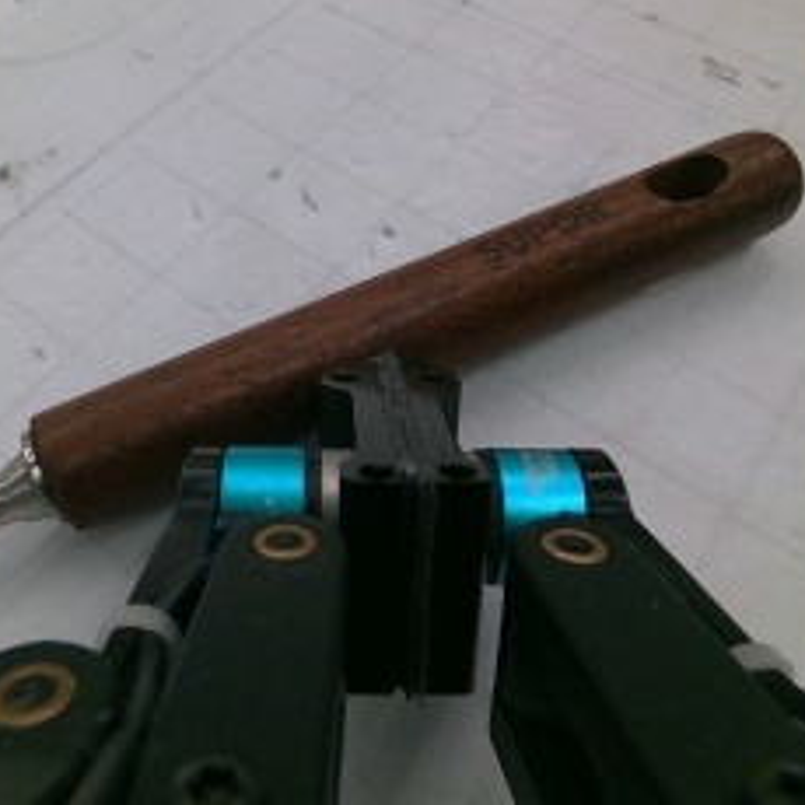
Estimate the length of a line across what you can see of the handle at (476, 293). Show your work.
Physical size ≈ 12.8 cm
Edges: (45, 477), (795, 158)
Size in the image = sqrt((795 - 45)^2 + (477 - 158)^2) = 815 px
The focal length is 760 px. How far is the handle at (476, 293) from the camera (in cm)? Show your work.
Depth = focal length * physical size / size in the image = 760 * 12.8 / 815 = 11.9 cm
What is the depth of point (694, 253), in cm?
12.4
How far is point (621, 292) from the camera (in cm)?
12.2
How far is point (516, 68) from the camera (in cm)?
15.9
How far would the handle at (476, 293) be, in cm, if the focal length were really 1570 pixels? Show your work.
Depth = focal length * physical size / size in the image = 1570 * 12.8 / 815 = 24.7 cm
